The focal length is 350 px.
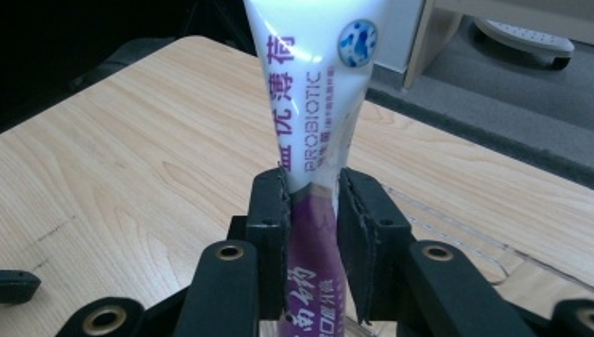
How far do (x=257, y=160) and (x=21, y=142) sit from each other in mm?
227

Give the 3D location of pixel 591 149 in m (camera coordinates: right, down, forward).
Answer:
(0.944, -0.061, 1.150)

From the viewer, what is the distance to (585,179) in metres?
1.07

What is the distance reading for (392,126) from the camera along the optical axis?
1.090 feet

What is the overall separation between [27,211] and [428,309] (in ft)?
1.01

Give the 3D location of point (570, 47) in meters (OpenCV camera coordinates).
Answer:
(1.065, -0.472, 1.400)

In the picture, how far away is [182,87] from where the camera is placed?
0.38 m

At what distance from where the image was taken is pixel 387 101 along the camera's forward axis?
1.32m

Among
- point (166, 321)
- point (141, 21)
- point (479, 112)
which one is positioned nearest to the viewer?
point (166, 321)

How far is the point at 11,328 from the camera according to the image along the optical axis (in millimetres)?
204

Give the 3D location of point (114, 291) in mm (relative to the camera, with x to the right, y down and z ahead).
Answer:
(-120, 81, 220)

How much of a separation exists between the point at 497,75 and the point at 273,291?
63.92 inches

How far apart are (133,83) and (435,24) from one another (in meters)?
1.21

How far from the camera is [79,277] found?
22.7 cm

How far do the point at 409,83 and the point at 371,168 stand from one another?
1.18 metres

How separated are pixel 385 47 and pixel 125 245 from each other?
4.252 feet

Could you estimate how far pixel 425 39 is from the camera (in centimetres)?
126.8

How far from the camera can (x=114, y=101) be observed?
0.36 metres

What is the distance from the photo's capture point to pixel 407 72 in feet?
4.40

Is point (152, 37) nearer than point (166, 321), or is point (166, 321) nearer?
point (166, 321)

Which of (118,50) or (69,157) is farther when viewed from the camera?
(118,50)

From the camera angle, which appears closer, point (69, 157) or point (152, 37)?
point (69, 157)

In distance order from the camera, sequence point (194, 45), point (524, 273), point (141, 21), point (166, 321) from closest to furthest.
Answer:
point (166, 321) → point (524, 273) → point (194, 45) → point (141, 21)
